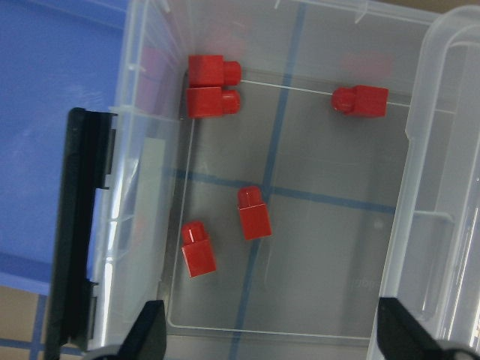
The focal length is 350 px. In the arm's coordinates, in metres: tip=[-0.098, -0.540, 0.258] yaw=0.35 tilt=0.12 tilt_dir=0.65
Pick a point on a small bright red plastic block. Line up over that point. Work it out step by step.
Small bright red plastic block: pixel (252, 208)
Spot straight below the gripper: (229, 213)
Gap right in the picture ≈ 0.023 m
Gap up in the picture ≈ 0.011 m
Picture right, in the arm's axes = (cos(yaw), sin(yaw)) = (cos(0.35), sin(0.35)) = (0.939, 0.343)
Picture up, in the arm's axes = (-sin(yaw), cos(yaw)) = (-0.343, 0.939)
Move = gap right * picture right + gap up * picture up = 0.023 * (0.939, 0.343) + 0.011 * (-0.343, 0.939) = (0.018, 0.018) m
New position = tip + move = (-0.098, -0.540) + (0.018, 0.018) = (-0.080, -0.522) m
Length of the move = sqrt(0.018^2 + 0.018^2) = 0.025 m
Already lined up (within 0.02 m)? 0.025 >= 0.02, so no
